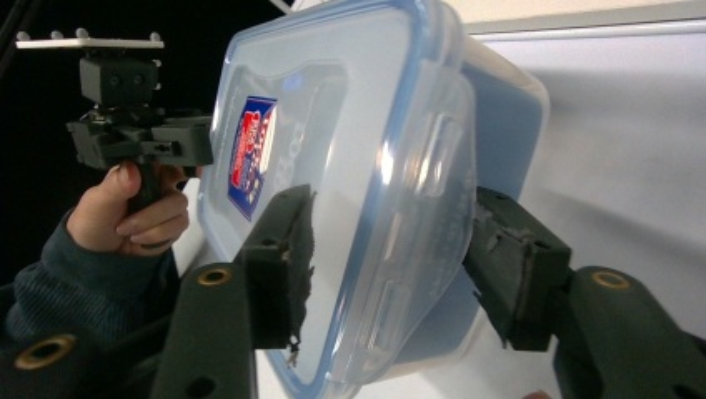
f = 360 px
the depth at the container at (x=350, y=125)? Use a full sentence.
The photo places the container at (x=350, y=125) at a depth of 93 mm.

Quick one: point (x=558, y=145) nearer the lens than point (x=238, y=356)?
No.

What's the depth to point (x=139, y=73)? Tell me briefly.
The photo places point (x=139, y=73) at a depth of 283 mm.

